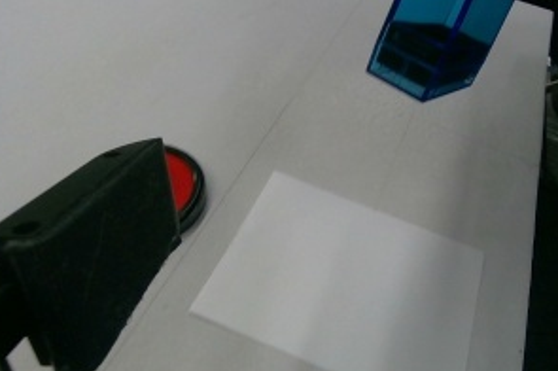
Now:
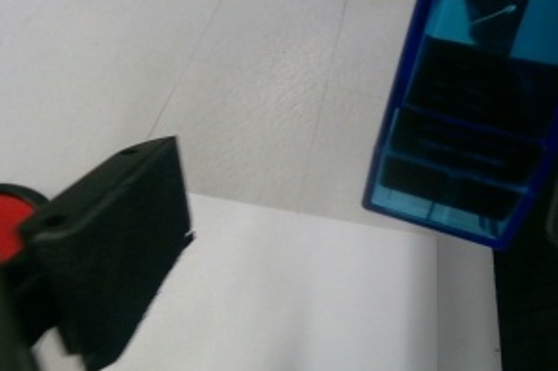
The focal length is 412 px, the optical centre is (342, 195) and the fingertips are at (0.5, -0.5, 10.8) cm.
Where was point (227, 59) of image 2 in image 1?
[336, 82]
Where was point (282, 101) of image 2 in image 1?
[375, 122]
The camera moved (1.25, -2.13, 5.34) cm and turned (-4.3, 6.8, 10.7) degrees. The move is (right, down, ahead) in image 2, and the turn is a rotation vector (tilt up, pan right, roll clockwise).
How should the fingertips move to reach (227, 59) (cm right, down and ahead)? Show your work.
Match in image 1: (336, 82)
Lens distortion: small
With the camera's turn undone = (336, 82) rotated by (4.3, -6.8, -10.7) degrees = (262, 54)
Shift in x = 262 − 227 = 35 px
Pixels from centre = 262 − 342 = -80 px
Depth = (focal length × move right − pixels from centre × move ahead) ÷ shift = (412 × 1.25 − (-80) × 5.34) ÷ 35 = (515 − (-427.2)) ÷ 35 = 942.2 ÷ 35 = 26.9 cm
Right of the camera = (x − centre x) × depth ÷ focal length = (227 − 342) × 26.9 ÷ 412 = -7.5 cm
Down from the camera = (y − centre y) × depth ÷ focal length = (59 − 195) × 26.9 ÷ 412 = -8.9 cm
From the fingertips = (right, down, depth) − fingertips = (-7.5, -8.9, 26.9) − (0.5, -0.5, 10.8) = (-8.0, -8.4, 16.1) cm
Is that point where the fingertips would close? no
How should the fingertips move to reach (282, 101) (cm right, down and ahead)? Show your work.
Match in image 1: (375, 122)
Lens distortion: small
With the camera's turn undone = (375, 122) rotated by (4.3, -6.8, -10.7) degrees = (309, 89)
Shift in x = 309 − 282 = 27 px
Pixels from centre = 309 − 342 = -33 px
Depth = (focal length × move right − pixels from centre × move ahead) ÷ shift = (412 × 1.25 − (-33) × 5.34) ÷ 27 = (515 − (-176.22)) ÷ 27 = 691.22 ÷ 27 = 25.6 cm
Right of the camera = (x − centre x) × depth ÷ focal length = (282 − 342) × 25.6 ÷ 412 = -3.7 cm
Down from the camera = (y − centre y) × depth ÷ focal length = (101 − 195) × 25.6 ÷ 412 = -5.8 cm
From the fingertips = (right, down, depth) − fingertips = (-3.7, -5.8, 25.6) − (0.5, -0.5, 10.8) = (-4.2, -5.3, 14.8) cm
Is that point where the fingertips would close? no
